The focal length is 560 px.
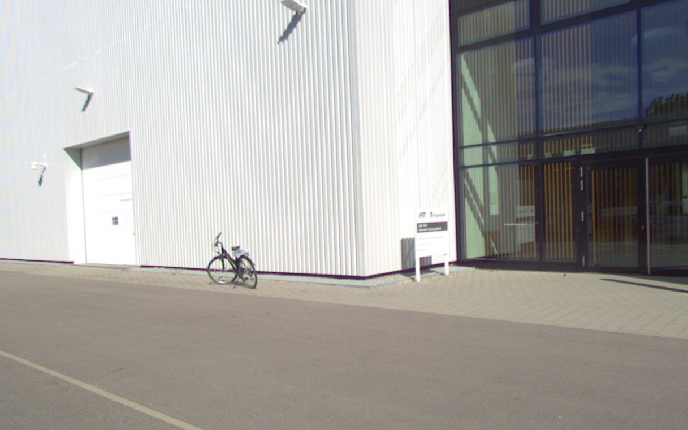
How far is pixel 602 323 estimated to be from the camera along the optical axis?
7.11m

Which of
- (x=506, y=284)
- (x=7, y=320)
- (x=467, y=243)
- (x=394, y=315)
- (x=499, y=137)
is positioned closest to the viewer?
(x=394, y=315)

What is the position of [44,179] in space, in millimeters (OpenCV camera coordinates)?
(-12171, -1409, 22248)

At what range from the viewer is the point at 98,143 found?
2021cm

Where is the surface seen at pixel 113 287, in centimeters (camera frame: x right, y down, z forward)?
(-573, 174, 1364)

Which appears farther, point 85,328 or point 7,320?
point 7,320

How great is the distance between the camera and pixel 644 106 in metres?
11.9

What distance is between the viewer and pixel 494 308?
8433mm

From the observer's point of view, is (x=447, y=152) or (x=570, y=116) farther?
(x=447, y=152)

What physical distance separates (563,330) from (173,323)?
5.48 m

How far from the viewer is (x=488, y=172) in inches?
635

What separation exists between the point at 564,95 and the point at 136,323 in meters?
10.1

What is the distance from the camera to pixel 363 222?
11.8m

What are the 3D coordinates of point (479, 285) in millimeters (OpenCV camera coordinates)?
(2594, 1316, 10973)

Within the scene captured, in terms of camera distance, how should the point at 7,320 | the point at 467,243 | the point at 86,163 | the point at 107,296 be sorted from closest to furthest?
1. the point at 7,320
2. the point at 107,296
3. the point at 467,243
4. the point at 86,163

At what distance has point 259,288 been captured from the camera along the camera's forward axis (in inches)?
468

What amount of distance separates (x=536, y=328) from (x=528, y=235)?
9.60 m

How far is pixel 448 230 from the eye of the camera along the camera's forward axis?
12768mm

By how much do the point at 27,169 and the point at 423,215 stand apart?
62.4 feet

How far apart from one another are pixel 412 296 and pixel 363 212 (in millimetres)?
2583

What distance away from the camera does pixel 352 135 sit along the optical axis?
11901 millimetres

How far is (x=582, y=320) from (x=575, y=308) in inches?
33.1

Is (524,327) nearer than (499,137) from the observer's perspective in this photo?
Yes
